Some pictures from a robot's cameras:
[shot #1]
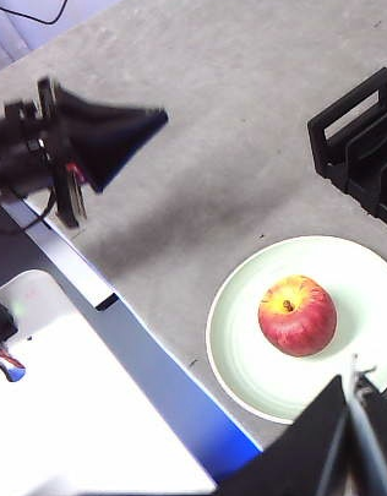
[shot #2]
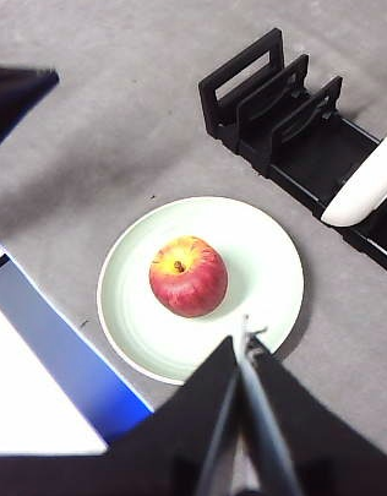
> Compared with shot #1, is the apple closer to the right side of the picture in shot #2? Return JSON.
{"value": "no"}
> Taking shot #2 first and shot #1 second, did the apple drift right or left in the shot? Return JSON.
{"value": "right"}
